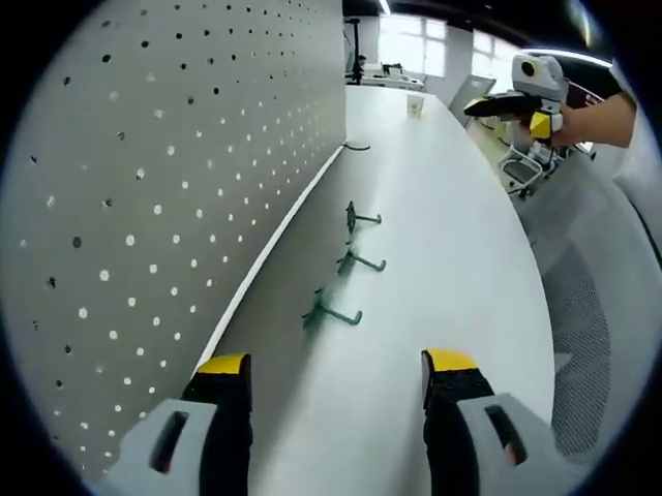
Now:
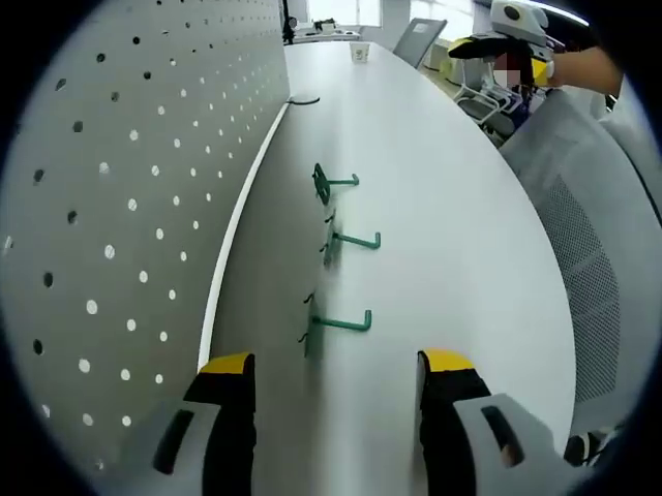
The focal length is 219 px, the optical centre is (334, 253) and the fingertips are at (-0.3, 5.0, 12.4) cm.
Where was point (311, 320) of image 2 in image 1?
[316, 305]
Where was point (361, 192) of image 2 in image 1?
[382, 229]
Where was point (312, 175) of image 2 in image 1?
[346, 209]
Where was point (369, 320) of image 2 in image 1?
[359, 318]
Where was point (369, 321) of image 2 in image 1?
[359, 319]
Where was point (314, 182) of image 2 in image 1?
[347, 215]
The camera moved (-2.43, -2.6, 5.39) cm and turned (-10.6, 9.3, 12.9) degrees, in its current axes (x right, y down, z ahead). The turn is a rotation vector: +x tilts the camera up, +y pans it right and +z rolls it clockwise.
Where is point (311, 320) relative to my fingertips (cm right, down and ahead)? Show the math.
In image 1: (316, 305)
Lens distortion: small
Corrected for the turn = (316, 305) rotated by (10.6, -9.3, -12.9) degrees = (288, 271)
Parallax in y = 271 − 320 = -49 px
Pixels from centre = 271 − 253 = 18 px
Depth = (focal length × move down − pixels from centre × move ahead) ÷ parallax = (219 × (-2.6) − 18 × 5.39) ÷ (-49) = (-569.4 − 97.02) ÷ (-49) = -666.42 ÷ (-49) = 13.6 cm
Right of the camera ≈ -1.5 cm
Down from the camera ≈ 4.3 cm
Offset = (right, down, depth) − fingertips = (-1.5, 4.3, 13.6) − (-0.3, 5.0, 12.4) = (-1.2, -0.7, 1.2) cm
Is that point where the fingertips would close? maybe
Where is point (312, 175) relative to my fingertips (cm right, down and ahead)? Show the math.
In image 1: (346, 209)
Lens distortion: small
Corrected for the turn = (346, 209) rotated by (10.6, -9.3, -12.9) degrees = (295, 167)
Parallax in x = 295 − 312 = -17 px
Pixels from centre = 295 − 334 = -39 px
Depth = (focal length × move right − pixels from centre × move ahead) ÷ parallax = (219 × (-2.43) − (-39) × 5.39) ÷ (-17) = (-532.17 − (-210.21)) ÷ (-17) = -321.96 ÷ (-17) = 18.9 cm
Right of the camera ≈ -2.0 cm
Down from the camera ≈ -7.1 cm
Offset = (right, down, depth) − fingertips = (-2.0, -7.1, 18.9) − (-0.3, 5.0, 12.4) = (-1.7, -12.1, 6.5) cm
Is that point where the fingertips would close? no
